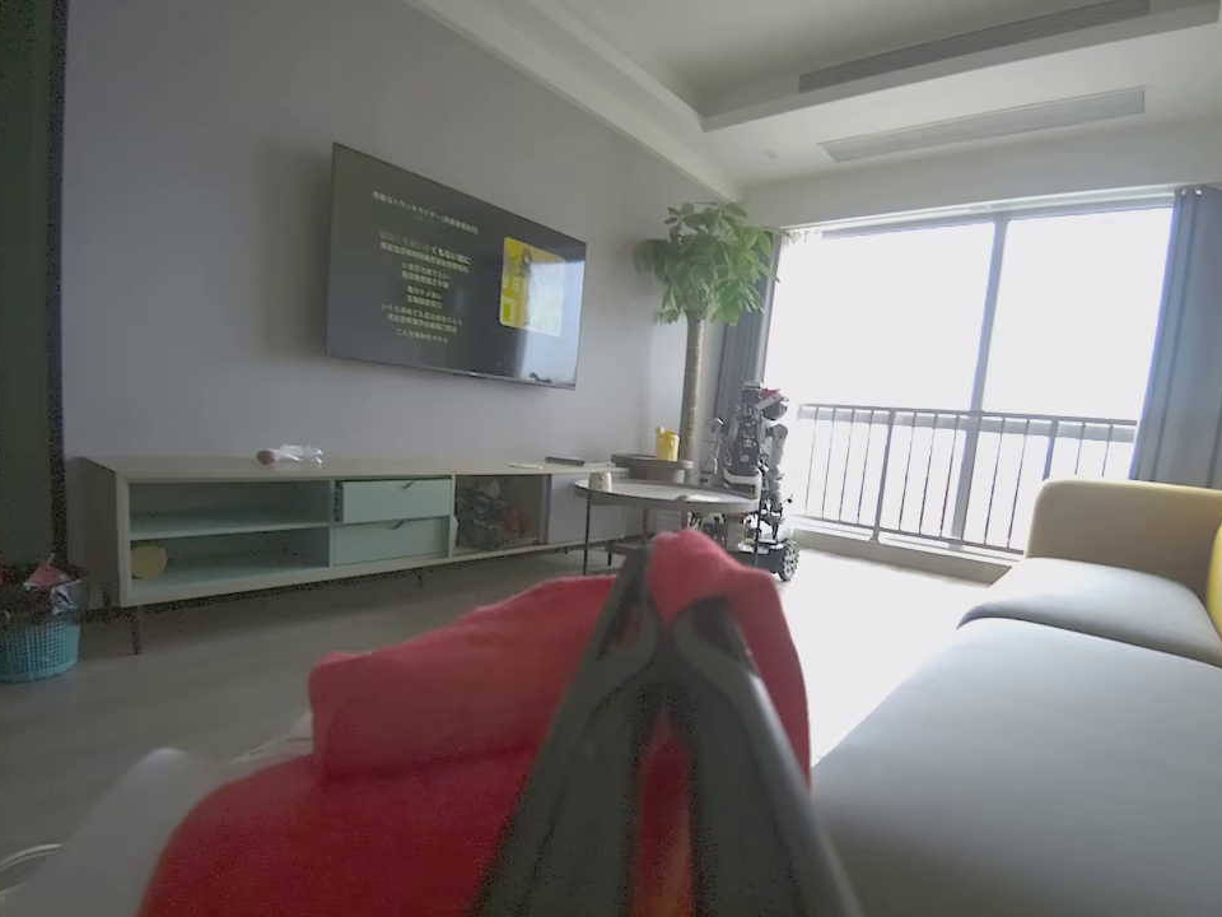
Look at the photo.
Q1. What is the Euclidean distance between the wall-mounted television located at (453, 269) and the potted tree located at (708, 273)? Answer in a sentence.
A1. The segment joining the wall-mounted television located at (453, 269) and the potted tree located at (708, 273) has a length of 149 cm.

Q2. Determine the physical width of the wall-mounted television located at (453, 269). Answer in a sentence.
A2. Side to side, the width of the wall-mounted television located at (453, 269) is about 74 cm.

Q3. Could you check which is nearer to the camera, the low media console located at (326, 510) or the grey sofa located at (1064, 739)? Answer in a sentence.
A3. Of the low media console located at (326, 510) and the grey sofa located at (1064, 739), nearest the camera position is the grey sofa.

